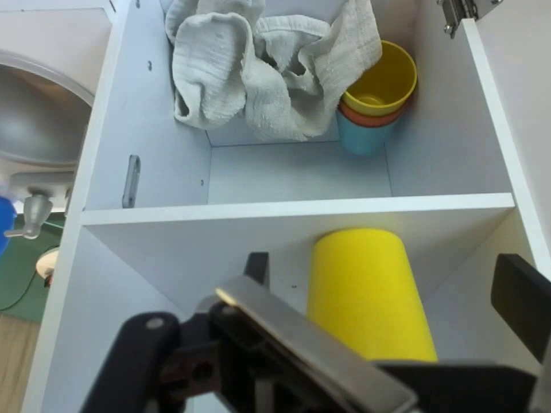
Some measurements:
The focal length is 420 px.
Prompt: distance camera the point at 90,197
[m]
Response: It's about 0.248 m away.

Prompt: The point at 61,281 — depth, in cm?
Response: It's roughly 22.1 cm from the lens.

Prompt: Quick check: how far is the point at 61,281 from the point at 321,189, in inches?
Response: Approximately 14.8 in.

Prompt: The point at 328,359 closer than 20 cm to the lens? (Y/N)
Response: Y

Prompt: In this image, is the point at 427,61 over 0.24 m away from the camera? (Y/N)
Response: Y

